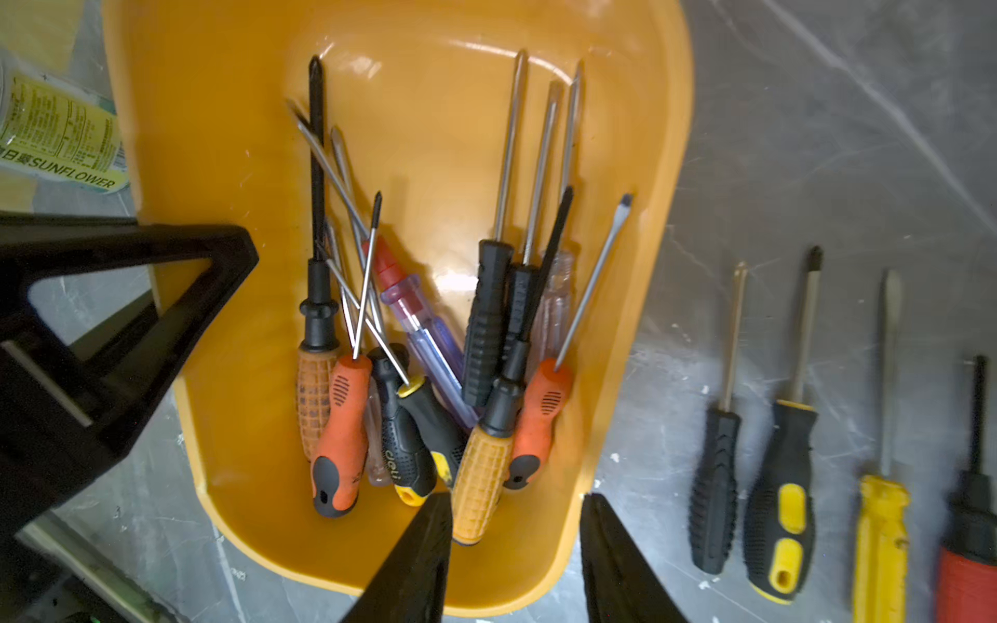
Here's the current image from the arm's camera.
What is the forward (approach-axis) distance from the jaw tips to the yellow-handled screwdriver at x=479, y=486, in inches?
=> 1.9
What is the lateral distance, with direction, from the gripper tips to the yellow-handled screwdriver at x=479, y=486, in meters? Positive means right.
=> -0.012
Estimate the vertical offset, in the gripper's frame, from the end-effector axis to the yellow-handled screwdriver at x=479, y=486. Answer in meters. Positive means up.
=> -0.050
